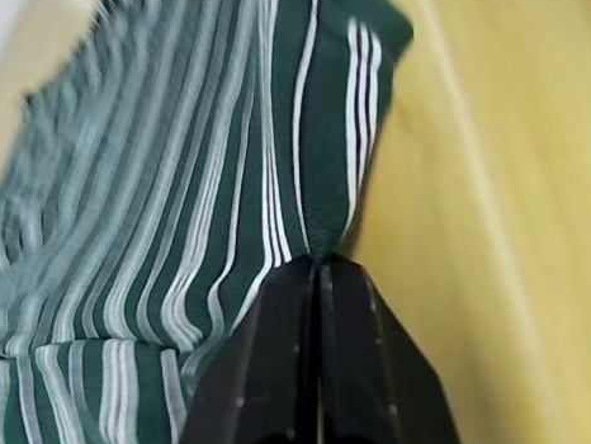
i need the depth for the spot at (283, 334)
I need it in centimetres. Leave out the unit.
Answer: 6.5
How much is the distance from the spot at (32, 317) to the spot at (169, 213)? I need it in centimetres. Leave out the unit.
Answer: 11.7
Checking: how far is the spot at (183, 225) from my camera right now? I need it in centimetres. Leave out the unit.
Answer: 16.4
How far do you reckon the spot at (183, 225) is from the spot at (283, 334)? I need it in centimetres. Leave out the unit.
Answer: 11.1
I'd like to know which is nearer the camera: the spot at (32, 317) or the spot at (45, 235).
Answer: spot at (32, 317)
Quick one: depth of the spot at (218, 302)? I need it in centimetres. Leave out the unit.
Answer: 13.0
